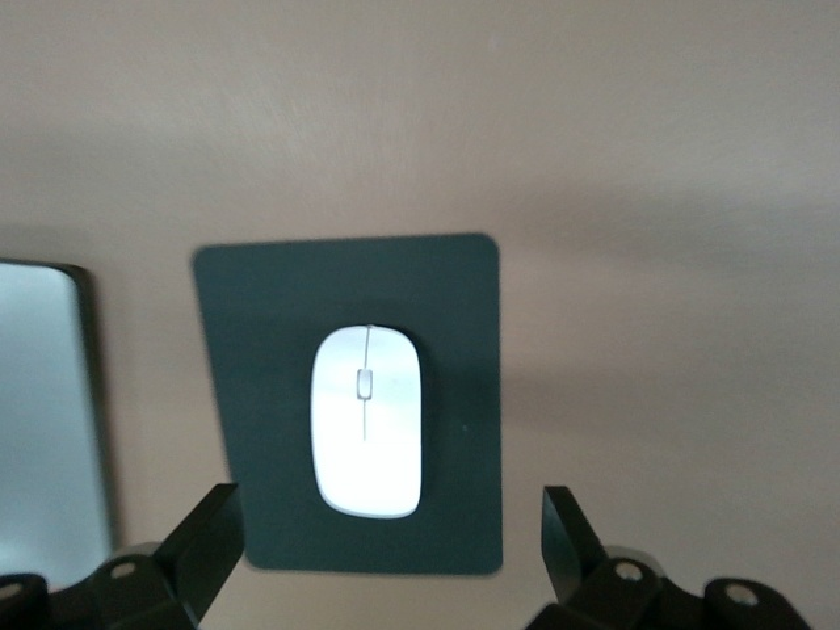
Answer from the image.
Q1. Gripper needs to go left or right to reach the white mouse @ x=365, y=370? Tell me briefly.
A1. Looks like left.

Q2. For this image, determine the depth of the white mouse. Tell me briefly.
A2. Somewhere near 25.6 centimetres.

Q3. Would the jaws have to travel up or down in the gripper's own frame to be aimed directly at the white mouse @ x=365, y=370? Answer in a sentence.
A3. You'd move up.

